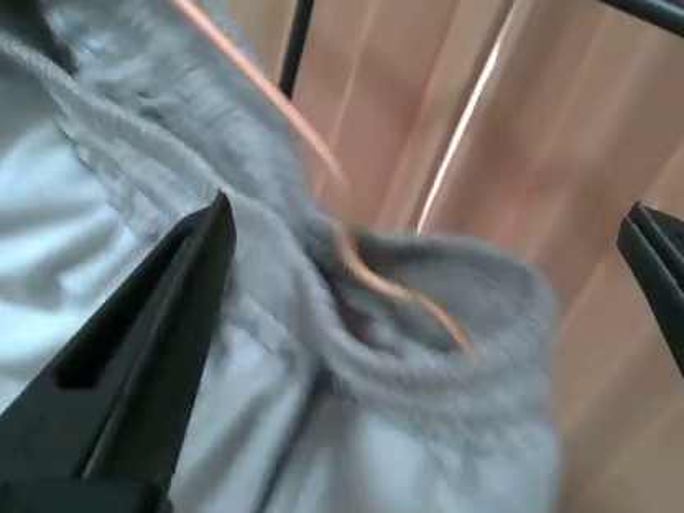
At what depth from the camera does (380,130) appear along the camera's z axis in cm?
82.1

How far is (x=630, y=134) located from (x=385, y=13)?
36.2 centimetres

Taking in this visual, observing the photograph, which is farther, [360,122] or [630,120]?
[360,122]

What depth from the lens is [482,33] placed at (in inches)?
26.08

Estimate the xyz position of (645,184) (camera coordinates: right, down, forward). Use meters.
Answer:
(0.372, -0.087, 0.620)

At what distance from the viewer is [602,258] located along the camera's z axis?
27.05 inches

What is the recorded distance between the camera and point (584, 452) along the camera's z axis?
2.742 feet

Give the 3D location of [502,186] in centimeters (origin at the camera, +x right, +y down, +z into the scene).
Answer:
(22.6, -9.8, 73.3)

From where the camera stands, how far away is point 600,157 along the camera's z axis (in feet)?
2.084

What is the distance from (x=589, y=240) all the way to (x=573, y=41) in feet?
0.836

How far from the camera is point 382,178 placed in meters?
0.864

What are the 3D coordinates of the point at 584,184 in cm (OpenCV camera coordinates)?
(31.3, -9.2, 66.1)

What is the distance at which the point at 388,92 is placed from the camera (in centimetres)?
78.0

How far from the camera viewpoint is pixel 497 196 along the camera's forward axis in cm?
74.2

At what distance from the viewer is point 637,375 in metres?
0.730

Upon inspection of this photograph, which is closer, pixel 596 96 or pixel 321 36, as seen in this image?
pixel 596 96

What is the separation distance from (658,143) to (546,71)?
159 millimetres

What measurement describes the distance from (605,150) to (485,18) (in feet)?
0.733

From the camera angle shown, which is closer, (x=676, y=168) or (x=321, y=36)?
(x=676, y=168)

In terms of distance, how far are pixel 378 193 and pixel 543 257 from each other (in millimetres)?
286

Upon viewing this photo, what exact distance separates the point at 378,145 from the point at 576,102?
31.0 centimetres
